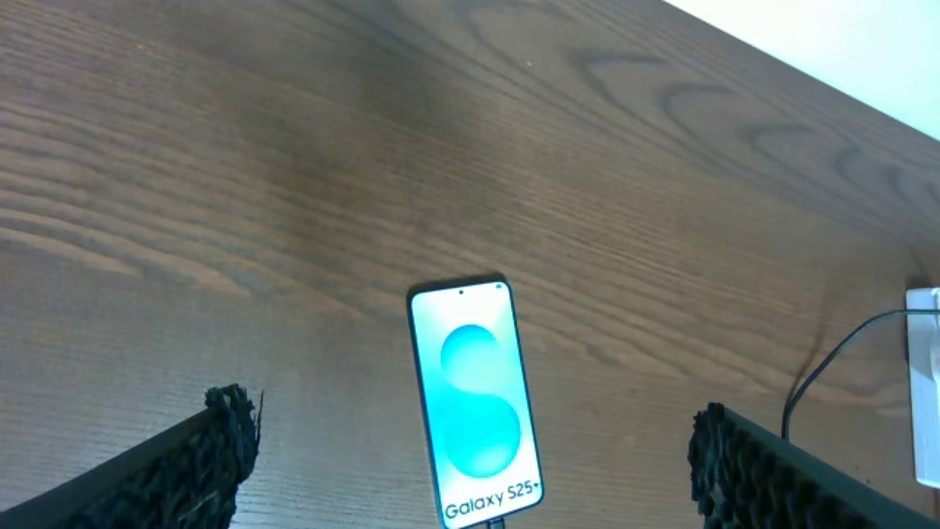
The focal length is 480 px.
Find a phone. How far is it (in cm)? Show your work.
Pixel: (461, 313)
Endpoints: (424, 409), (526, 392)
Apparent size = √((526 - 424)² + (409 - 392)²) = 103 px
Real size ≈ 7.3 cm
Distance = focal length · real size / apparent size = 480 · 7.3 / 103 = 34.0 cm
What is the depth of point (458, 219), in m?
0.34
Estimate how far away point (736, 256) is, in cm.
44.0
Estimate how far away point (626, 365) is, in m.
0.38
